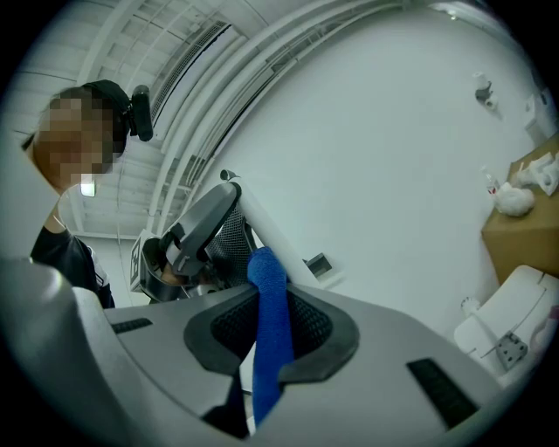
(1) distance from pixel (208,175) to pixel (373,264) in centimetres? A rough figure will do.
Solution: 184 cm
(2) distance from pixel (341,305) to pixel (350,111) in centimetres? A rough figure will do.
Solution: 105 cm
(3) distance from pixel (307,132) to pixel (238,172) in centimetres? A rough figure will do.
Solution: 70 cm
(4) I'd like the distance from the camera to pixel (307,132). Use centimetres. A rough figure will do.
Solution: 81 cm
